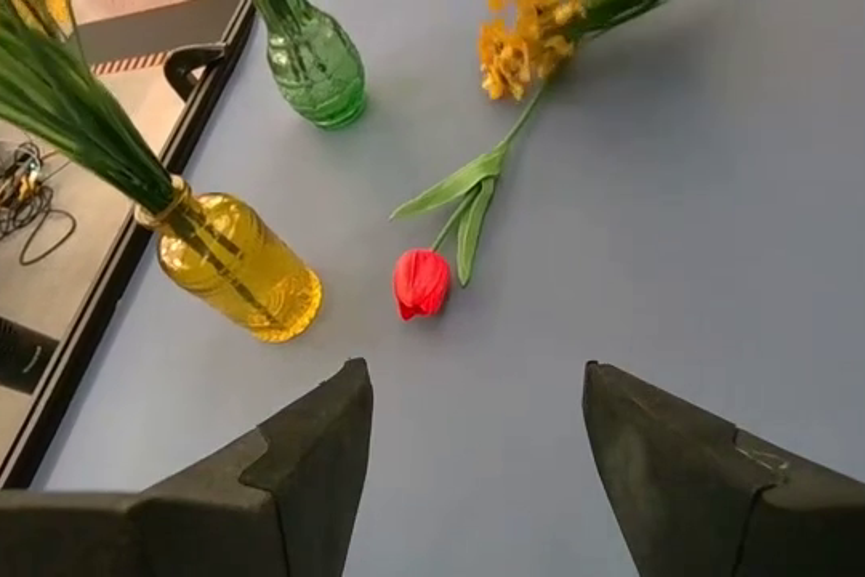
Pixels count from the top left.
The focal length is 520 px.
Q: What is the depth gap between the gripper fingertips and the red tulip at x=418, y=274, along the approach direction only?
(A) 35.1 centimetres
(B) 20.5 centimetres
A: (B)
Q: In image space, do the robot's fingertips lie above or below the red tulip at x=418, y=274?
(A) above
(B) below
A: (B)
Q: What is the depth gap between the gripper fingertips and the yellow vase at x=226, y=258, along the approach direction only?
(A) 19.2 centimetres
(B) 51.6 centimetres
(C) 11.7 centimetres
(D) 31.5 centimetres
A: (A)
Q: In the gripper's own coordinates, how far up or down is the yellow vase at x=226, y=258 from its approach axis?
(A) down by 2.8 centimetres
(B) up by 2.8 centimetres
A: (A)
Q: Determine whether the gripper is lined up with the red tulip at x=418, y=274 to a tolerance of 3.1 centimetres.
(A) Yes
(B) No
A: (B)
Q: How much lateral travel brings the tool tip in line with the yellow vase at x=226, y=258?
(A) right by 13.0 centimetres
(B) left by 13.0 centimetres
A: (B)
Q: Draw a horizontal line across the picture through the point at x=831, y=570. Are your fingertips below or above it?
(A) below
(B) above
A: (B)
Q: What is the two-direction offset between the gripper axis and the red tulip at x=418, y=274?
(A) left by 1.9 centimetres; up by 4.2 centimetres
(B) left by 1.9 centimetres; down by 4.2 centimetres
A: (B)
